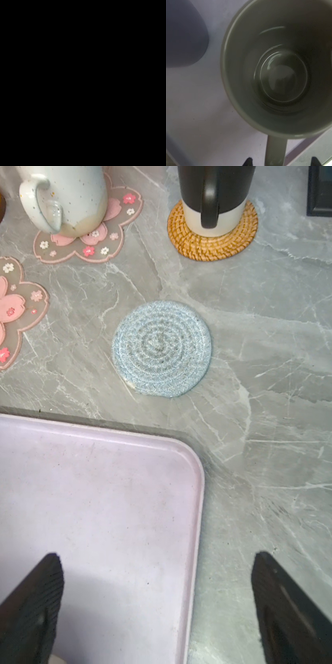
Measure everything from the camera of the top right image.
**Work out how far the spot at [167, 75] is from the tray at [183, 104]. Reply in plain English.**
As the crow flies, the spot at [167, 75] to the tray at [183, 104] is 42 mm.

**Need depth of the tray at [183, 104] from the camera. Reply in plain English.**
The camera's distance to the tray at [183, 104] comes out to 210 mm.

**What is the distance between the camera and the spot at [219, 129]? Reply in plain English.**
From the viewpoint of this photo, the spot at [219, 129] is 199 mm away.

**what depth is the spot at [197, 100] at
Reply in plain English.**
By my estimate, the spot at [197, 100] is 206 mm from the camera.

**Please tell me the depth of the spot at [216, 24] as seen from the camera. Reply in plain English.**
In camera coordinates, the spot at [216, 24] has a depth of 202 mm.

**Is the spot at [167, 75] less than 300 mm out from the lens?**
yes

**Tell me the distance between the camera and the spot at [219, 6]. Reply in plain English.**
The distance from the camera to the spot at [219, 6] is 202 mm.

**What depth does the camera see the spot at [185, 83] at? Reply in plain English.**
Seen from the camera, the spot at [185, 83] lies at a depth of 210 mm.

